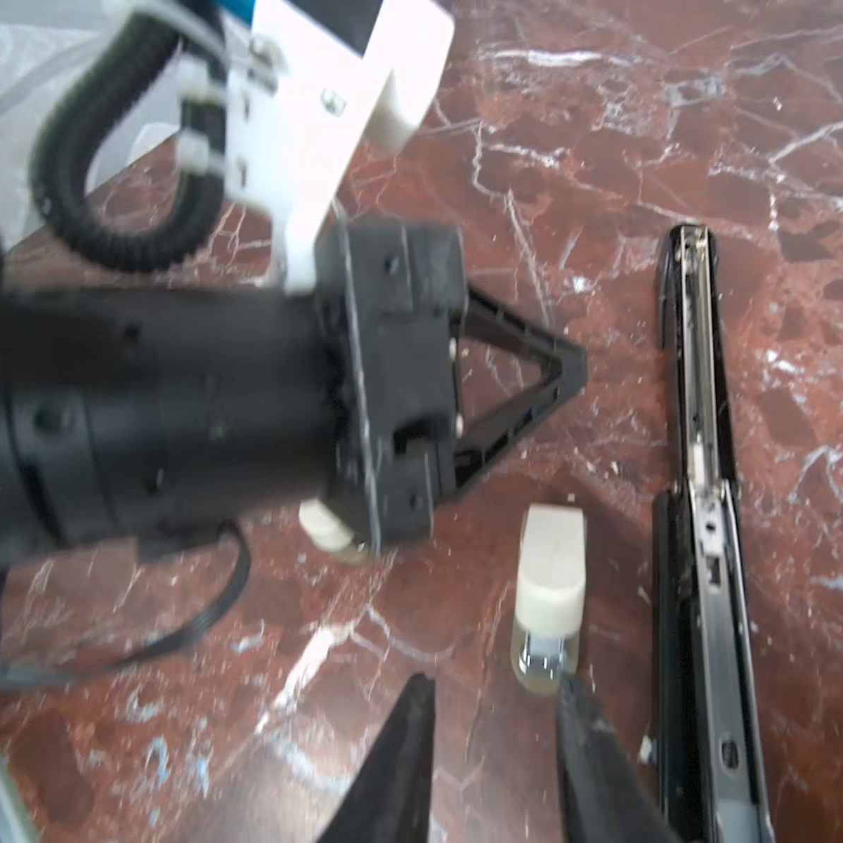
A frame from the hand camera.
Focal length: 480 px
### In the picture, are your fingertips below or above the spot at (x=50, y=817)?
above

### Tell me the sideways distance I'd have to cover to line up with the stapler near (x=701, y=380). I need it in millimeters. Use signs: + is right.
98

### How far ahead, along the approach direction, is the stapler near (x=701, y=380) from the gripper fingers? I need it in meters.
0.138

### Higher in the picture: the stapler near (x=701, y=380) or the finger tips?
the stapler near (x=701, y=380)

